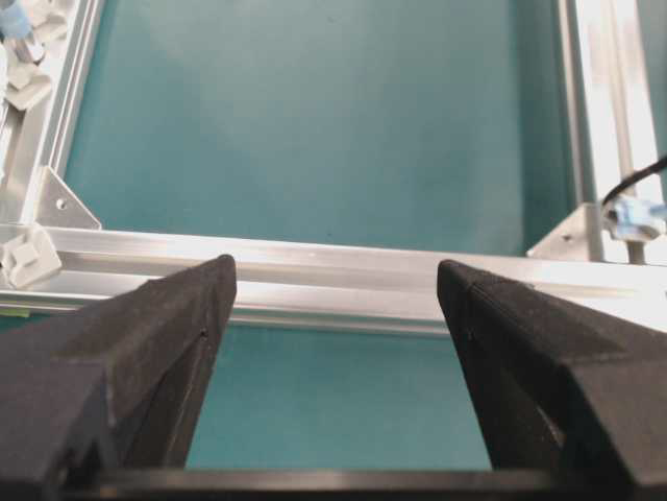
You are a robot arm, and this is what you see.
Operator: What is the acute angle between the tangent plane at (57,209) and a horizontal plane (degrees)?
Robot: 11
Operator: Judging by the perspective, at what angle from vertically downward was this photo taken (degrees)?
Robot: 21
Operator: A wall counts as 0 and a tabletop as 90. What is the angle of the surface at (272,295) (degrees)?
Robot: 89
